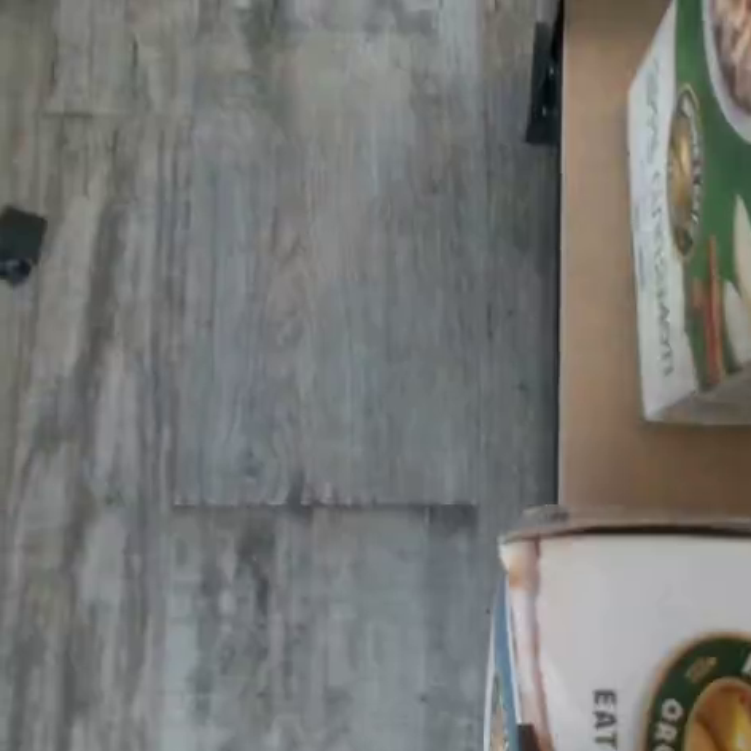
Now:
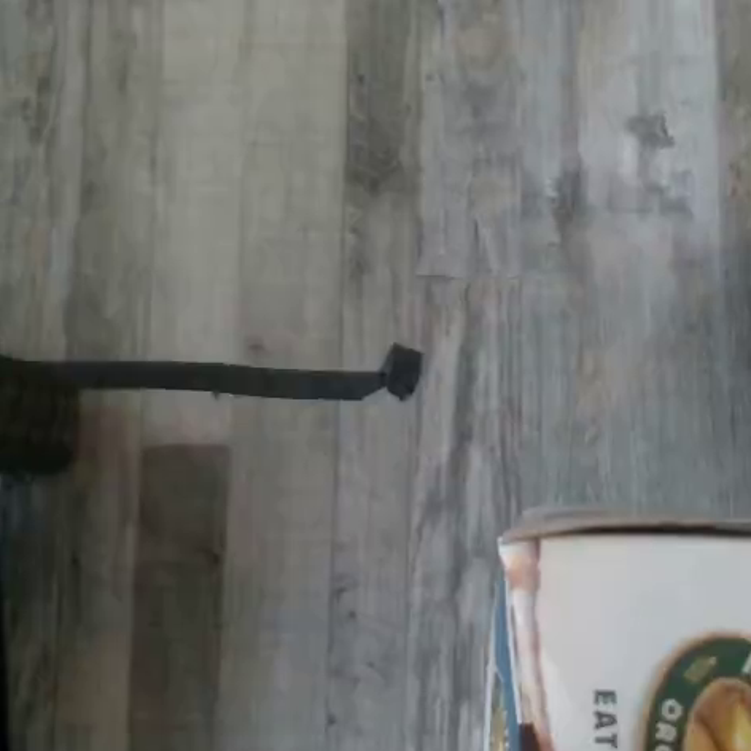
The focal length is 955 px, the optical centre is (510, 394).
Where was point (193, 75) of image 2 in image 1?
out of view
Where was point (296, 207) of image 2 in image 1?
out of view
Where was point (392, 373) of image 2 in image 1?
[2, 247]
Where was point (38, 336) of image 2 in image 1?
out of view
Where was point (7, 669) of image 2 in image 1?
out of view
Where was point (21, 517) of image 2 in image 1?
out of view
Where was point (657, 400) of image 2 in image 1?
[384, 286]
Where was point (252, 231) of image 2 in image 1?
out of view
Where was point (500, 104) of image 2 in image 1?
out of view
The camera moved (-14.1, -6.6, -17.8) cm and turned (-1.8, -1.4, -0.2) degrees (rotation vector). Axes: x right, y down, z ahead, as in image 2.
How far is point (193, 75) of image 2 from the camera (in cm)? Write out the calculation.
Match in image 1: out of view, so can't triangulate
Estimated depth ≈ 63.8 cm
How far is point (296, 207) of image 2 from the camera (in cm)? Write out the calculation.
Match in image 1: out of view, so can't triangulate
Estimated depth ≈ 62.8 cm
